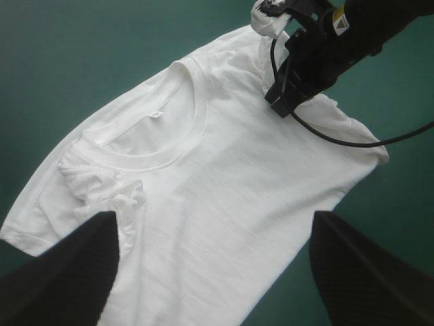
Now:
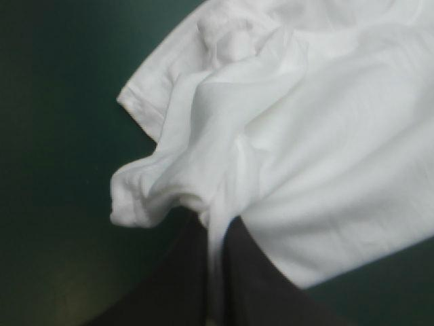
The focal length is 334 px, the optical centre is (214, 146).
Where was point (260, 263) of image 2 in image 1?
on the gripper
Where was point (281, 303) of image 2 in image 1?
on the gripper
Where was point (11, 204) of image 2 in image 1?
out of view
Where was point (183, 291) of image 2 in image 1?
on the gripper
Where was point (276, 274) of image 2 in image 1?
on the gripper
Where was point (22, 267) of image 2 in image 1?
out of view
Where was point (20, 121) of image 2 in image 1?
out of view
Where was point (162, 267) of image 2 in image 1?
on the gripper
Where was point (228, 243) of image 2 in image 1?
on the gripper
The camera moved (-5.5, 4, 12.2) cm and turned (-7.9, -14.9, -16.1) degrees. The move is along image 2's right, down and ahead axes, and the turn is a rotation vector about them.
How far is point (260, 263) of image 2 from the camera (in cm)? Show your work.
Match in image 1: it moves with the camera, so can't triangulate
Estimated depth: about 8.2 cm
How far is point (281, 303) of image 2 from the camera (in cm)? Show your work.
Match in image 1: it moves with the camera, so can't triangulate
Estimated depth: about 6.5 cm
